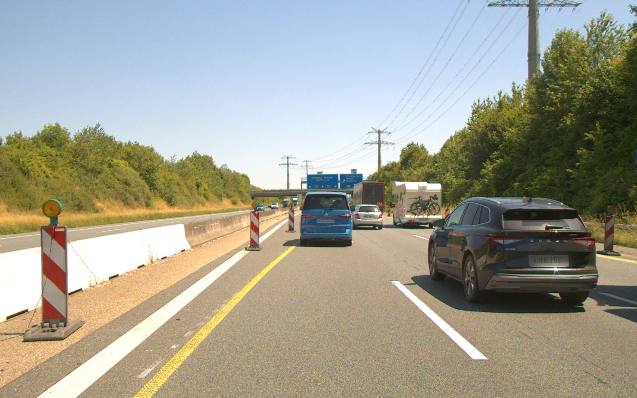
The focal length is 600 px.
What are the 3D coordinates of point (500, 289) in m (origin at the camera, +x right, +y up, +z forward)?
(2.57, -1.22, 8.46)

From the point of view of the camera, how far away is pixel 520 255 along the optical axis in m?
8.43

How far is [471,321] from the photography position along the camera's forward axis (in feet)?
26.1

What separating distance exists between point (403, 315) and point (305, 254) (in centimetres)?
968

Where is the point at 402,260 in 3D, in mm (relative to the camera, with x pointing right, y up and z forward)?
(2266, -1576, 16172)

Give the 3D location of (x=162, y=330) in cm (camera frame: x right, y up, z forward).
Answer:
(-185, -148, 716)

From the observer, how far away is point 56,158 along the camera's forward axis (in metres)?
68.9

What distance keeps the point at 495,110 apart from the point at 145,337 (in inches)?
2843

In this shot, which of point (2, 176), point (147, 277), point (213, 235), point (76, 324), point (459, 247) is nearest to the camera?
point (76, 324)

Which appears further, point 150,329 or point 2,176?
point 2,176

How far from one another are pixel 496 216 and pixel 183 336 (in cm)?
487

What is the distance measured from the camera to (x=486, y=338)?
22.4ft

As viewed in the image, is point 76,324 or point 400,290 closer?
point 76,324

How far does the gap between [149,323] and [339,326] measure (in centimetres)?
236

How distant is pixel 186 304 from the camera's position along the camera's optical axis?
29.2 ft

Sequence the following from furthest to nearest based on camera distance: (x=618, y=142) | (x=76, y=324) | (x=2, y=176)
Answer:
(x=2, y=176), (x=618, y=142), (x=76, y=324)

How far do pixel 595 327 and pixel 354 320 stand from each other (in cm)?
299

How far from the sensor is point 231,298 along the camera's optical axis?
9561 millimetres

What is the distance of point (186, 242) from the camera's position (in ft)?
64.6

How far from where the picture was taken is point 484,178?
5799 centimetres

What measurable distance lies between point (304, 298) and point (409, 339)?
311cm

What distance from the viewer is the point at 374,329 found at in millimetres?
7134
